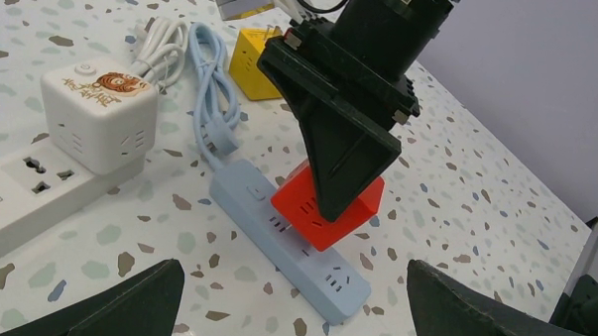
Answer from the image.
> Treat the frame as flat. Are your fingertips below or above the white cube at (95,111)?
Below.
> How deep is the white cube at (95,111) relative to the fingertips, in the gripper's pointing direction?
Approx. 12.9 cm.
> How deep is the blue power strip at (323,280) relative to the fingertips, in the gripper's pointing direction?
Approx. 8.9 cm.
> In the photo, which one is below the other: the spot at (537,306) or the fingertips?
The spot at (537,306).
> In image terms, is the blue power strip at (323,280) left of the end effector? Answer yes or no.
No.
